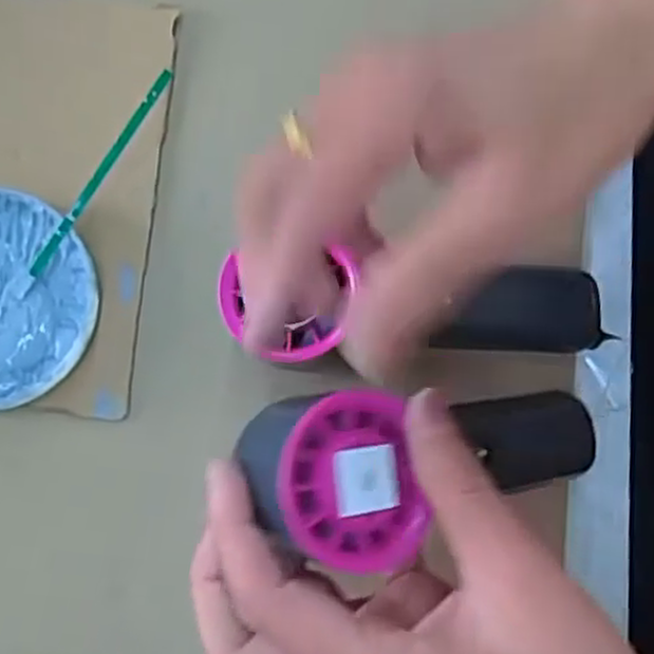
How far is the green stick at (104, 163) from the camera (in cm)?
35.6
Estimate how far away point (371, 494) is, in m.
0.269
